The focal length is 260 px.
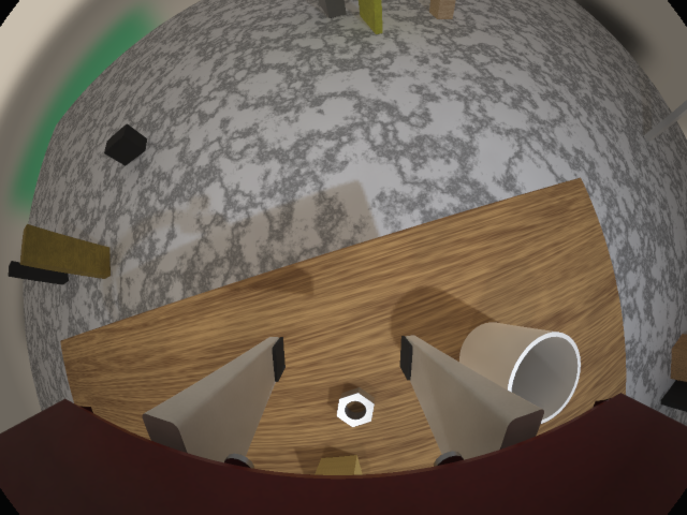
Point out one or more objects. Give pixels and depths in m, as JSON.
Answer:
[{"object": "mug", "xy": [538, 369], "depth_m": 0.161}, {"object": "nut", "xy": [354, 415], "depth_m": 0.215}]

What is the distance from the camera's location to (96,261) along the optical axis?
3.564 ft

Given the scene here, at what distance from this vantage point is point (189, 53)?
1.50 metres

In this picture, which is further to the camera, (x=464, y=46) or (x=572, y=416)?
(x=464, y=46)

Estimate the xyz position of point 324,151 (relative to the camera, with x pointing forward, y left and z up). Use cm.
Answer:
(111.2, 8.6, 48.5)

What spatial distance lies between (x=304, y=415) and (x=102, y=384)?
1.264 ft

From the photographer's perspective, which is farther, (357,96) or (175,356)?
(357,96)

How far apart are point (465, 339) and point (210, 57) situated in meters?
2.37

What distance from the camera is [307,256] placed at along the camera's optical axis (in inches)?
40.92

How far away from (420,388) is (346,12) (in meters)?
2.29

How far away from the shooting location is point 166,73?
58.87 inches

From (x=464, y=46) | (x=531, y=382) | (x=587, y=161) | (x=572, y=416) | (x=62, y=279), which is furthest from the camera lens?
(x=62, y=279)

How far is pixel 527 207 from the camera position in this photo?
23.3cm

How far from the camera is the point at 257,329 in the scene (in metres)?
0.25

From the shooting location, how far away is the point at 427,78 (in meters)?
1.12

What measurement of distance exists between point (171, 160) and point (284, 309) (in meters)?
1.56

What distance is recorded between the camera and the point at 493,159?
1.01 meters

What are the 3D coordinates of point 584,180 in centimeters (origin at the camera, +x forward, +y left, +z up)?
(92.3, -131.7, 42.0)
